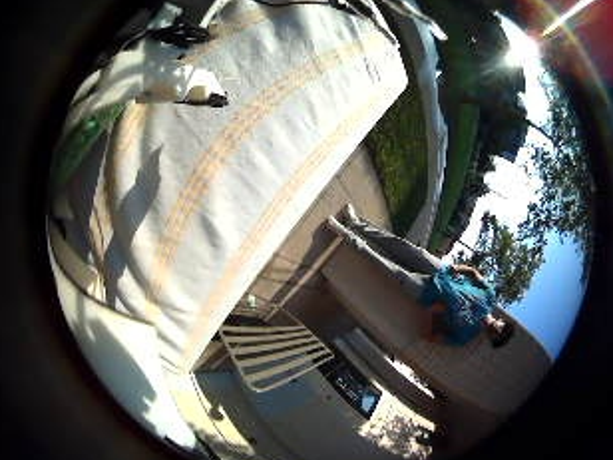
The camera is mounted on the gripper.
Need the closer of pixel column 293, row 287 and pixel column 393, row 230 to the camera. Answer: Pixel column 293, row 287.
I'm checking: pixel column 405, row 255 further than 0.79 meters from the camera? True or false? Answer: True.
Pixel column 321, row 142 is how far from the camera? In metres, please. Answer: Approximately 0.12 meters.
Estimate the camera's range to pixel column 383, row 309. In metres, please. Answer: Approximately 1.17 meters.
